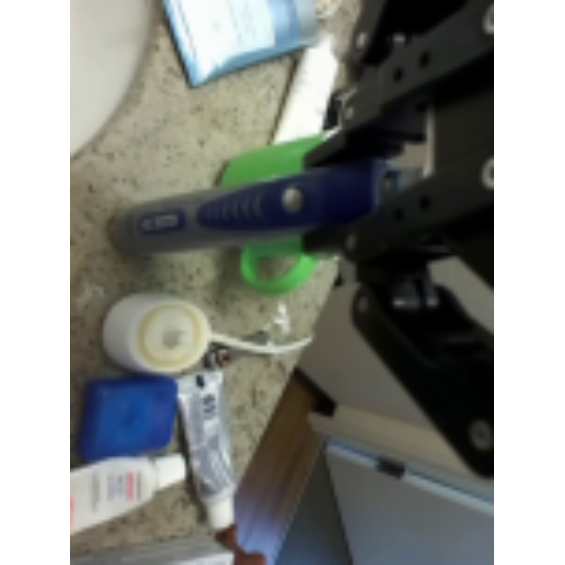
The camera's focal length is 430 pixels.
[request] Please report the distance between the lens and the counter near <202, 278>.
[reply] 28.3 centimetres
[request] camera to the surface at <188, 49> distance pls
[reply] 26.0 centimetres
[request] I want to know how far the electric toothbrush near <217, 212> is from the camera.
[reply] 18.4 centimetres
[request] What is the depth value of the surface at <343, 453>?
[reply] 193.3 centimetres
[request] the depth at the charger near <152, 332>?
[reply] 22.8 centimetres
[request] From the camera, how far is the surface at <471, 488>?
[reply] 154.9 centimetres
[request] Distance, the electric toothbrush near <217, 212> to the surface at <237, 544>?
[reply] 177.4 centimetres
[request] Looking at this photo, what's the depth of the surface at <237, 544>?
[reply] 162.9 centimetres
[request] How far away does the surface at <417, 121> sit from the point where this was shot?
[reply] 10.9 centimetres
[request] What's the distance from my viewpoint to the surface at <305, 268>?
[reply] 24.6 centimetres
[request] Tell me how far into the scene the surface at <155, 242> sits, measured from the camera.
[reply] 21.4 centimetres
